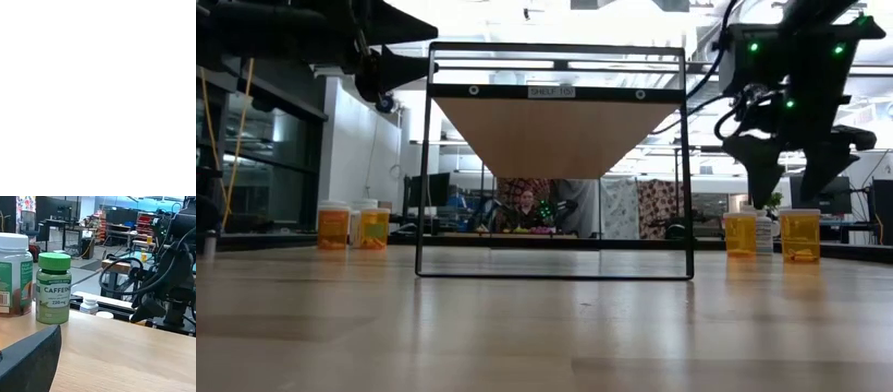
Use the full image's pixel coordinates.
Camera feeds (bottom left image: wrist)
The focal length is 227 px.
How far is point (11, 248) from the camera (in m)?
0.303
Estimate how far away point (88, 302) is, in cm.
68.0
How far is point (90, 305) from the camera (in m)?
0.675
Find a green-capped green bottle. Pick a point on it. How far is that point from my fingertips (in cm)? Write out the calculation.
Where the fingertips would meet: at (135, 336), depth ≈ 11.0 cm
Green-capped green bottle: at (53, 287), depth ≈ 31.1 cm
Ahead = object depth − fingertip depth = 31.1 − 11.0 = 20.1 cm
Right of the fingertips ≈ -9.4 cm
Down from the fingertips ≈ -3.2 cm
Straight-line distance = √(ahead² + right² + down²) = √(20.1² + (-9.4)² + (-3.2)²) = 22.4 cm
